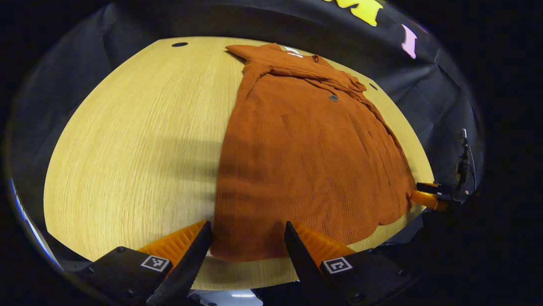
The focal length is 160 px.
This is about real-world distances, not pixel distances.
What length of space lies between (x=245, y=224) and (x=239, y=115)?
0.138 m

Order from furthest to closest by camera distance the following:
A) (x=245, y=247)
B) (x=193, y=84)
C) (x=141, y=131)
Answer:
1. (x=193, y=84)
2. (x=141, y=131)
3. (x=245, y=247)

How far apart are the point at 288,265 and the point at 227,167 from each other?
0.400 feet

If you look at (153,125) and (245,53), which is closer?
(153,125)

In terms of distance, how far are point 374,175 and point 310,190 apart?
0.408ft

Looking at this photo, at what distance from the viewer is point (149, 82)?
0.187m

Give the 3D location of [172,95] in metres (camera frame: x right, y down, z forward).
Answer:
(-0.138, -0.097, 0.182)

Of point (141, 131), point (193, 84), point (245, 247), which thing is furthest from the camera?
point (193, 84)

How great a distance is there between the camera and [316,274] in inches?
2.48

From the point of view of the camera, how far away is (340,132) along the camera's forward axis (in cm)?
22.7

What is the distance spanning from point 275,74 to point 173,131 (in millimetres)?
226

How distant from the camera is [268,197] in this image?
0.141 m

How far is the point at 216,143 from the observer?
160mm

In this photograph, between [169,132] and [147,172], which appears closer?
[147,172]

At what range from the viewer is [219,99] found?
202 millimetres

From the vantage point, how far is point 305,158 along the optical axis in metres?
0.178

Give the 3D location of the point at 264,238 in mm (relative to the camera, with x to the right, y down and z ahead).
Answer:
(-5, 84, 120)

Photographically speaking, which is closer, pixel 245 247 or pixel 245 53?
pixel 245 247

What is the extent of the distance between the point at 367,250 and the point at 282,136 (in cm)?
15.7

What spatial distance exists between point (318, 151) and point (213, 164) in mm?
124

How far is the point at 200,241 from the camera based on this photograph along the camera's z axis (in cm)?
8.9

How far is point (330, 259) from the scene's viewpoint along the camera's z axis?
0.239 feet

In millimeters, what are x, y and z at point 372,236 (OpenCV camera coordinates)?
(140, 120, 152)
